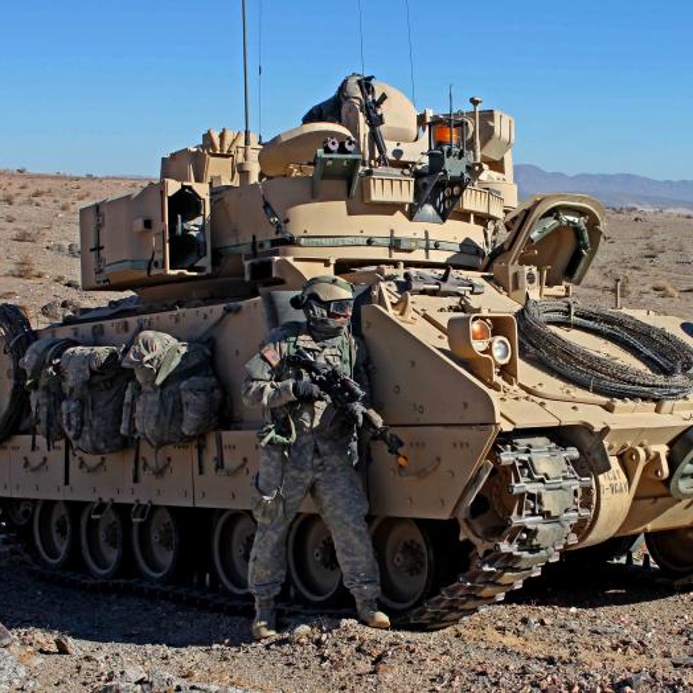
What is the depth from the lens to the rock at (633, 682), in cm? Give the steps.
Edges: (613, 688), (652, 679)
Real size across the view ≈ 21.5 cm
Size in pixels = √((652 - 613)² + (688 - 679)²) = 40 px
Focal length ≈ 1380 px
Depth = focal length × real size / size in pixels = 1380 × 21.5 / 40 = 741.8 cm
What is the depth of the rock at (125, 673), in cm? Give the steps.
Edges: (111, 673), (144, 673)
Real size across the view ≈ 18.6 cm
Size in pixels = 144 - 111 = 33 px
Depth = focal length × real size / size in pixels = 1380 × 18.6 / 33 = 777.8 cm
